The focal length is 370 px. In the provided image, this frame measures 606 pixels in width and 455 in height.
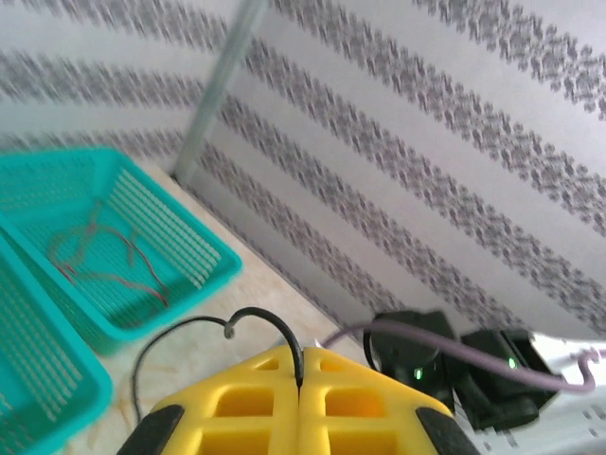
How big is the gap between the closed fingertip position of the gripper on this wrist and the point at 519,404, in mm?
300

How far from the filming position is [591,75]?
563mm

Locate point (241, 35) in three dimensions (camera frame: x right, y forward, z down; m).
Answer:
(-0.117, 0.792, -0.417)

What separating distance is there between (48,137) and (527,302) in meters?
0.90

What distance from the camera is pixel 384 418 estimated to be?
6.1cm

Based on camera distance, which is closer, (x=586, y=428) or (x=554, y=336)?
(x=586, y=428)

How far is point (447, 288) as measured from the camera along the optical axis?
0.74m

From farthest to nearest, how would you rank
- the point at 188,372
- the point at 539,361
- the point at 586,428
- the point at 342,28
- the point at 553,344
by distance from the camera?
the point at 342,28 > the point at 188,372 > the point at 586,428 > the point at 553,344 > the point at 539,361

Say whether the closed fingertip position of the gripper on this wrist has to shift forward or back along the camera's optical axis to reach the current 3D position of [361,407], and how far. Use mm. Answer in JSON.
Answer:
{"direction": "back", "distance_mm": 21}

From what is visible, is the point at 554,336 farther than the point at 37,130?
Yes

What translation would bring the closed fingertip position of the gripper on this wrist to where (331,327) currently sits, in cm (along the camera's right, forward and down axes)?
(7.3, 69.1, 16.9)

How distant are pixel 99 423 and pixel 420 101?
696 millimetres

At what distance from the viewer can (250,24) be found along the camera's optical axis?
2.560ft

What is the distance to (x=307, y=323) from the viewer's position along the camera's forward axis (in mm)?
753

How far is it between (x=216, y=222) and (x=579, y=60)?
2.392ft

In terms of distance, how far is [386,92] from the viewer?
701 mm

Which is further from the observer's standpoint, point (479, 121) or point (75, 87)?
point (479, 121)

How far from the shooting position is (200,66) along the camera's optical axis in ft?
2.60

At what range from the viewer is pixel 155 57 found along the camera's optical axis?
2.254ft

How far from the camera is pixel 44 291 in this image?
407 millimetres

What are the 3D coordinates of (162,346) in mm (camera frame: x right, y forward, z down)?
(-199, 551, 172)

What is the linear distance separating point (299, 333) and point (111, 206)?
0.43 metres

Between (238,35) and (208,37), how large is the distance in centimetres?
7.0

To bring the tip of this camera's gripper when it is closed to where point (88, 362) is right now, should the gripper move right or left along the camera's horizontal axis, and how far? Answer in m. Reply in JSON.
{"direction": "left", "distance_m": 0.213}

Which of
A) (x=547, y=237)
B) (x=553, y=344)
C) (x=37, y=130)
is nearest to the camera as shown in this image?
(x=553, y=344)

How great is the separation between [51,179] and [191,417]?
67.3 centimetres

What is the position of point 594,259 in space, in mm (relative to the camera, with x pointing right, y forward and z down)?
(501, 621, 48)
